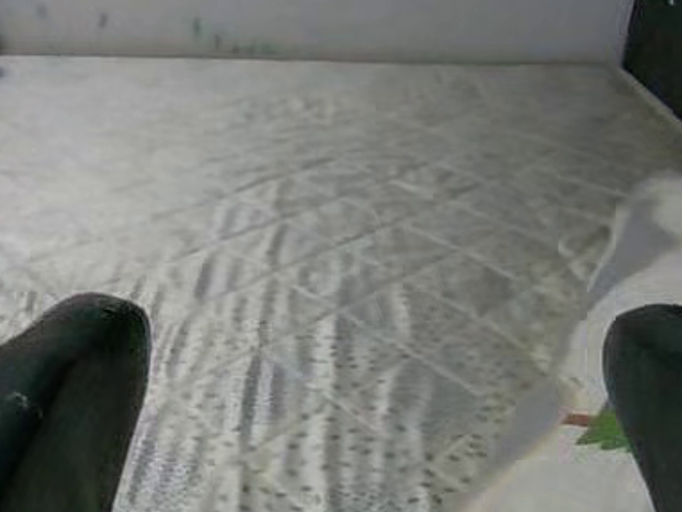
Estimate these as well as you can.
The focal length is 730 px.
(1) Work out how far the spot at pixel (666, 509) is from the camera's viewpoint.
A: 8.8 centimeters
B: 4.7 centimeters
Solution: A
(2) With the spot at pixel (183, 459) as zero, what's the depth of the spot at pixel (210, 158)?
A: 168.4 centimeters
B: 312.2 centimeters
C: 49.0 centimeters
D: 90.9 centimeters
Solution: C
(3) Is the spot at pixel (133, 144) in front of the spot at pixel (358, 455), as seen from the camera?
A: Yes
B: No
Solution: B
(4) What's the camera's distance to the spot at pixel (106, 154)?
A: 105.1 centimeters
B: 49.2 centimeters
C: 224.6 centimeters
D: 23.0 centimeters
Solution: A
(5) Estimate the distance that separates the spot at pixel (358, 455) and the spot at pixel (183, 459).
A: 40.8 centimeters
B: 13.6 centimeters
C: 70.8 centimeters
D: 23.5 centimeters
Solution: B
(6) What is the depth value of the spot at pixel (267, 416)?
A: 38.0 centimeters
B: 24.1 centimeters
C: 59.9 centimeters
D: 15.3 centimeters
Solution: C
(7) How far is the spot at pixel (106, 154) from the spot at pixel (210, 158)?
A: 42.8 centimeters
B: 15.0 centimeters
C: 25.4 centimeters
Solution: B
